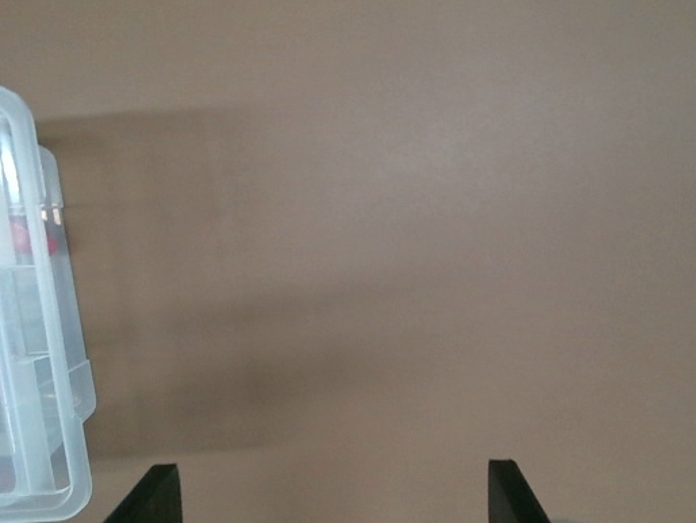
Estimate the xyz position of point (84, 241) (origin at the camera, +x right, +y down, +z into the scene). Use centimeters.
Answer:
(-31.0, -2.3, 62.8)

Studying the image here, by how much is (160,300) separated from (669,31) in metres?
0.664

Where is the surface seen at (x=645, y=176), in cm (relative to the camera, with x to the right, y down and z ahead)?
(34.5, -9.9, 59.3)

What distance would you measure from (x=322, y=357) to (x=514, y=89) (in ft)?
1.261

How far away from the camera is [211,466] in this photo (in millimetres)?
654

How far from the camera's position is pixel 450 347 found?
2.060 feet

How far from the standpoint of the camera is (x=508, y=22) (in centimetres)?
58.2

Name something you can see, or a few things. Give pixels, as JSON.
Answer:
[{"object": "box", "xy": [14, 493]}]

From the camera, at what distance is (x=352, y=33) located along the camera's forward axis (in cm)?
59.3

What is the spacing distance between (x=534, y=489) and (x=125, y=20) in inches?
29.16

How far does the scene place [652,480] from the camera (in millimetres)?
631

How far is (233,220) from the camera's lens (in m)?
0.625

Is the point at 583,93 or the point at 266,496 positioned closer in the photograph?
the point at 583,93

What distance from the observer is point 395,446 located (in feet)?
2.112

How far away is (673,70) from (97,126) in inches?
25.92

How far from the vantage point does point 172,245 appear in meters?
0.631
